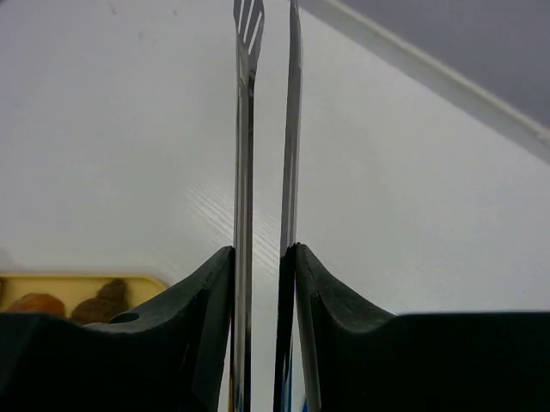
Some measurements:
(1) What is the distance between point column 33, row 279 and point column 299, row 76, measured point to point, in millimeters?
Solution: 338 millimeters.
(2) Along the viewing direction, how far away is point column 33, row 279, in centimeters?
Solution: 33.2 centimeters.
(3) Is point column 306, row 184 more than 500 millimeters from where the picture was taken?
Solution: No.
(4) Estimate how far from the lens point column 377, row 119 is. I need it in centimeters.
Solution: 34.3 centimeters.
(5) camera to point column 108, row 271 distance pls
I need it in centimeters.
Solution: 33.1 centimeters.
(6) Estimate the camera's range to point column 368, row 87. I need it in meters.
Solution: 0.352 meters.
